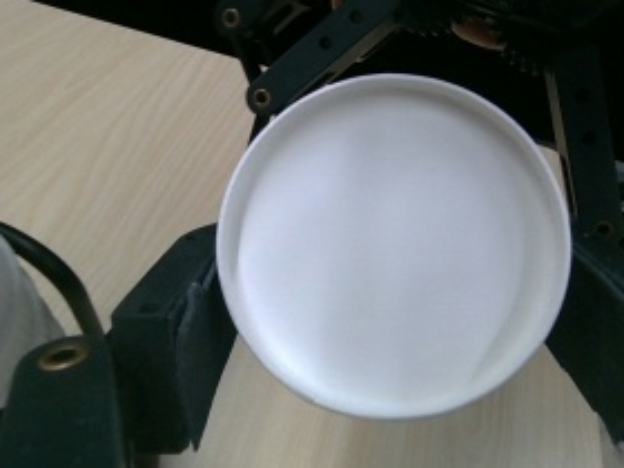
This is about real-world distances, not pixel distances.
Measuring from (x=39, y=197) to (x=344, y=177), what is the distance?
1.031 ft

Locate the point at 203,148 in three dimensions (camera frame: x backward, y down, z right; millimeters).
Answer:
(-382, -67, -84)

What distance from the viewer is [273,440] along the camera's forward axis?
245mm

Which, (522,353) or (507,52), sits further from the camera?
(507,52)

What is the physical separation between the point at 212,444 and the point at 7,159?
0.25 metres

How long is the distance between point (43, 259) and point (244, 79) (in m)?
0.34

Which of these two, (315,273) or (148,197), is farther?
(148,197)

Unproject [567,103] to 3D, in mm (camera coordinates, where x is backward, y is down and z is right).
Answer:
(-108, -30, 59)

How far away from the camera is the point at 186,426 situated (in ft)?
0.25

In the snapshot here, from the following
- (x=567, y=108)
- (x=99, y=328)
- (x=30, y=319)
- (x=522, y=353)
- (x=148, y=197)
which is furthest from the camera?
(x=148, y=197)

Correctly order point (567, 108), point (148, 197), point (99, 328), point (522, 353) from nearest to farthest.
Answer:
point (522, 353) < point (567, 108) < point (99, 328) < point (148, 197)

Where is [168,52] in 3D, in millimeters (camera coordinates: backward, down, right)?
(-463, -173, -136)

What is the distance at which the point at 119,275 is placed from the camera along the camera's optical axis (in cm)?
29.9

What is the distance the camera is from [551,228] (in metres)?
0.07

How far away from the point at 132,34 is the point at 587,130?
47.1 centimetres

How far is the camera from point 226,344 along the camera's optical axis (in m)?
0.09

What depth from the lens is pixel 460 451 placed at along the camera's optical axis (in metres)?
0.25

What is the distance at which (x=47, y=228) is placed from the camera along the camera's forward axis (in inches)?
12.42

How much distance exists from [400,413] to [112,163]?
33.4 cm

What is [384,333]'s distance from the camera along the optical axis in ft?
0.26

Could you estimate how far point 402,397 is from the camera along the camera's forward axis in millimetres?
79

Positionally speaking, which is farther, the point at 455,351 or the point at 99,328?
the point at 99,328

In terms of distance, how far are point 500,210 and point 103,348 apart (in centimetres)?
6.3
